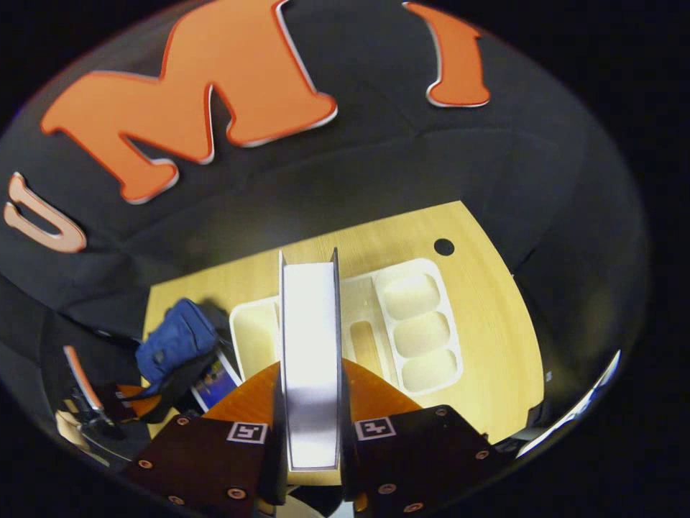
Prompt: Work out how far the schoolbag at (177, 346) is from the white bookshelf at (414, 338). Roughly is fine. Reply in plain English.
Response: Approximately 20 inches.

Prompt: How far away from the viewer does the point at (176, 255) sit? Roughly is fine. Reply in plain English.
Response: Roughly 18 inches.

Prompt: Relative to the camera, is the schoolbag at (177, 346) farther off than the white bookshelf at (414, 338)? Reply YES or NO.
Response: YES

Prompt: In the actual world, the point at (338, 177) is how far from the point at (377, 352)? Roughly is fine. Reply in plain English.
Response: About 16 inches, straight-line.

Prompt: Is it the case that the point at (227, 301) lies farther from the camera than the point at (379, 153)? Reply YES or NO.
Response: YES

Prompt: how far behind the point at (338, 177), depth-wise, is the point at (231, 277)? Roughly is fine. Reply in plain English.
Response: I'd say 8 inches.

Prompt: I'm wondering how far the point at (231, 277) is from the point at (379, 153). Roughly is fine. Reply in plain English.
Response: 21 inches

